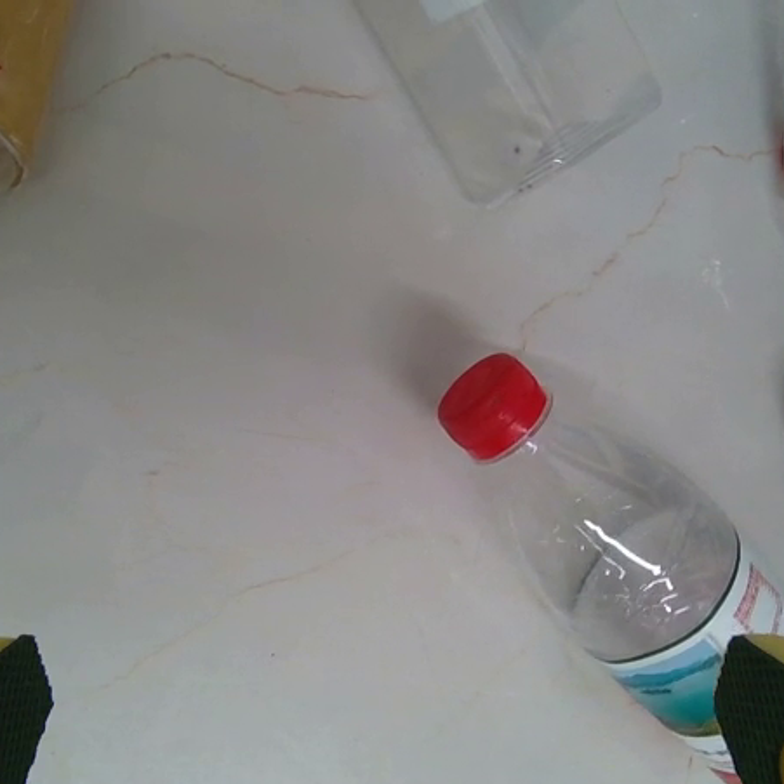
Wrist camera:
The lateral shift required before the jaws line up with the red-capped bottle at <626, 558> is 3.9 inches to the right.
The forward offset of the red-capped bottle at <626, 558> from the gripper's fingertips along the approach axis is 5.8 inches.
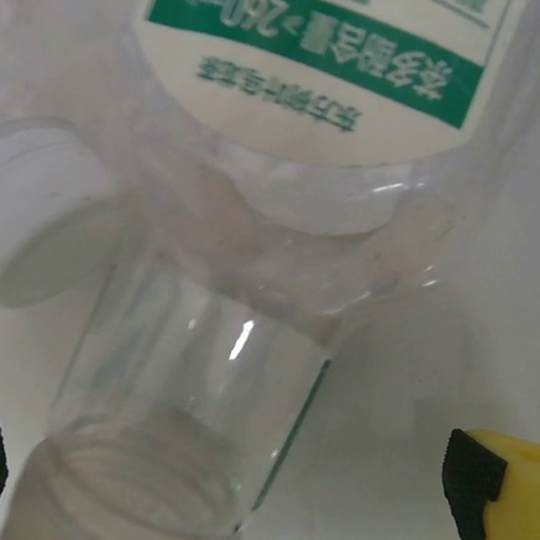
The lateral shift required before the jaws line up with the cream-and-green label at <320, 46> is 0.4 inches to the right.
